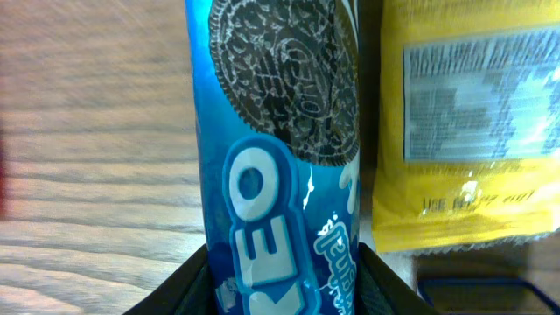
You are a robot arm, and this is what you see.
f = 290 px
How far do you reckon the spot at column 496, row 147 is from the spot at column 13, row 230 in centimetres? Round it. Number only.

19

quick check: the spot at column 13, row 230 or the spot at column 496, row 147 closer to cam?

spot at column 496, row 147

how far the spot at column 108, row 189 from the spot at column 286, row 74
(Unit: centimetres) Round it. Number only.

10

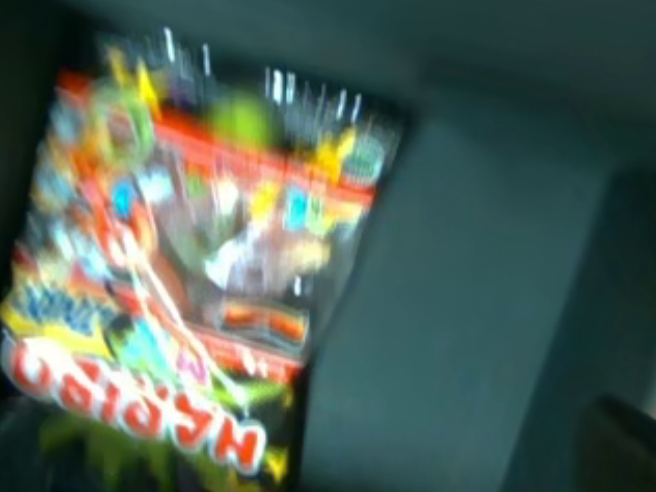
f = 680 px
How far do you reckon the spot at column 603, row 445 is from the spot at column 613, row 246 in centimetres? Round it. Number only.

14

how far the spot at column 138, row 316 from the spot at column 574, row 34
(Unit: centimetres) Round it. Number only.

16

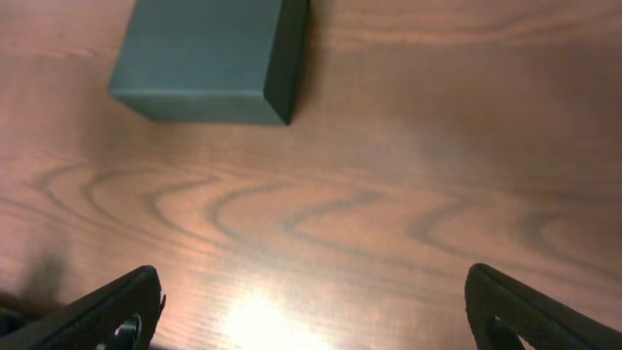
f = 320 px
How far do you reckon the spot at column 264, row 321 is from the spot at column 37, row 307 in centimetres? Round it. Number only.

32

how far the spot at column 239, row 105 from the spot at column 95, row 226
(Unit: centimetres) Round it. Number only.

27

